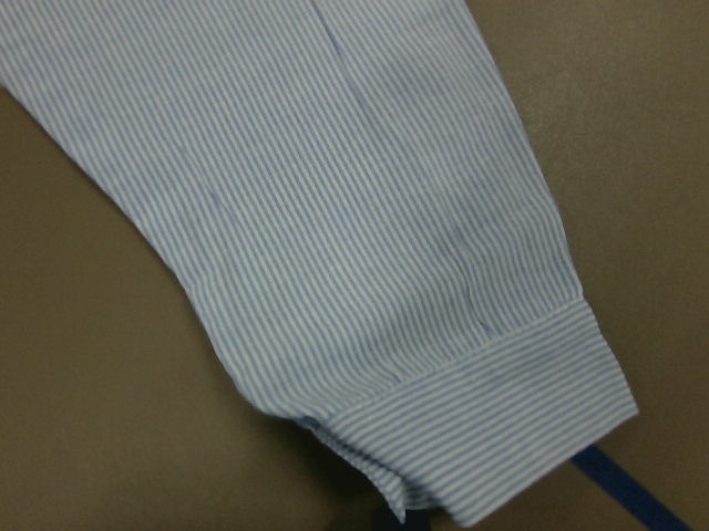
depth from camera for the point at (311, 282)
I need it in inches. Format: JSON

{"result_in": 6.9}

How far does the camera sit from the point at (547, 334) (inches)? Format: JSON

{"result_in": 7.1}

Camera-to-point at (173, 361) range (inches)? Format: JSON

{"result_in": 6.8}

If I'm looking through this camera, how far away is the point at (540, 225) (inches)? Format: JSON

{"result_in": 7.3}

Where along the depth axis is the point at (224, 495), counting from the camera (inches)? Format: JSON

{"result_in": 6.6}

